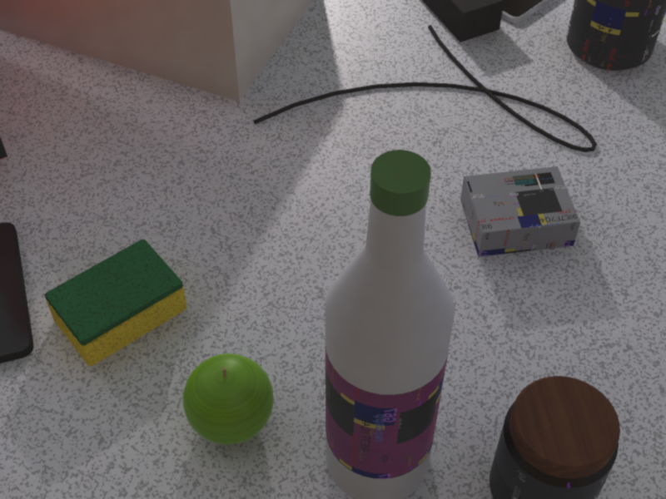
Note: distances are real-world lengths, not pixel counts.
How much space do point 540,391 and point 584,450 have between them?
4.8cm

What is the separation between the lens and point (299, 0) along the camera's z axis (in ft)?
3.376

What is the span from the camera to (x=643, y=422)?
2.429ft

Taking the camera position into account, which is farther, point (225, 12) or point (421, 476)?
point (225, 12)

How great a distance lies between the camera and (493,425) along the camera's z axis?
0.739 m

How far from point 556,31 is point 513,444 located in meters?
0.547

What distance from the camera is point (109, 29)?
96.4 centimetres

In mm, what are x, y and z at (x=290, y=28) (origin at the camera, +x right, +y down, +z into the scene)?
(-44, -232, 1032)

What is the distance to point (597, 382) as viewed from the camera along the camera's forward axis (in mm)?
763

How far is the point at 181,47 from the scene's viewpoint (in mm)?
941

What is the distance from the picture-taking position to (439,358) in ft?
1.889

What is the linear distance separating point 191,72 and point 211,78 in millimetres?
22

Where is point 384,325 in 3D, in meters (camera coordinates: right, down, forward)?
(0.028, 0.042, 0.544)

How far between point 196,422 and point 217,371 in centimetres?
3.8

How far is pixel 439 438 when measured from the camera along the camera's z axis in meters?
0.731

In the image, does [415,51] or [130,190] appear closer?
[130,190]

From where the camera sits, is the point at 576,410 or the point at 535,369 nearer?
the point at 576,410
